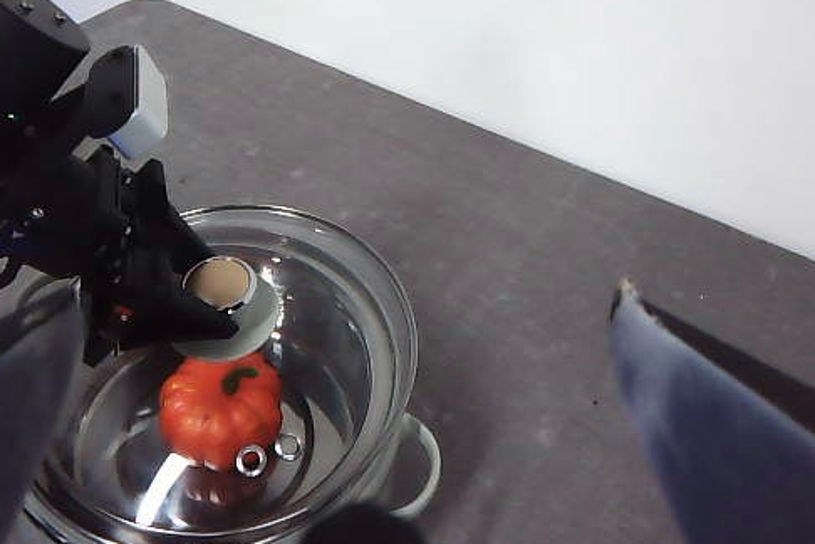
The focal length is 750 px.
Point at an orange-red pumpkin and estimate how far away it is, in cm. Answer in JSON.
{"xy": [220, 413], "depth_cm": 48.4}
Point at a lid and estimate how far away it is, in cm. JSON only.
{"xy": [344, 341], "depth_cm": 54.9}
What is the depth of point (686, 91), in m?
0.748
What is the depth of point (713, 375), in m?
0.100
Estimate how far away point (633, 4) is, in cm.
73.2
